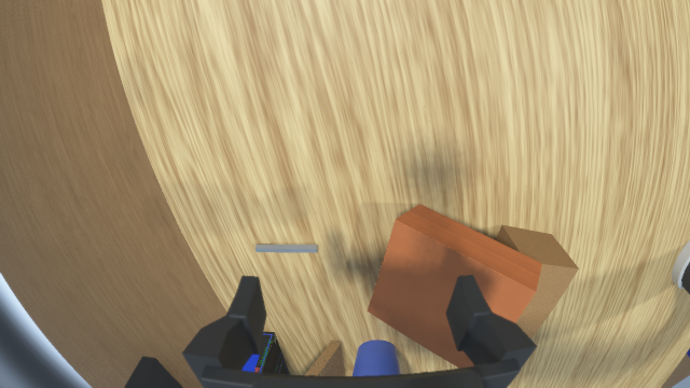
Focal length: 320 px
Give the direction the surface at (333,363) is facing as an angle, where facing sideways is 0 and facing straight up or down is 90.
24°
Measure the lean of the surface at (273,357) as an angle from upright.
1°
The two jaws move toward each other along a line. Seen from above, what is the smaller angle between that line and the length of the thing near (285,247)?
5°
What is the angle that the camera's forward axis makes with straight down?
26°
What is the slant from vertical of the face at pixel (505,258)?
0°
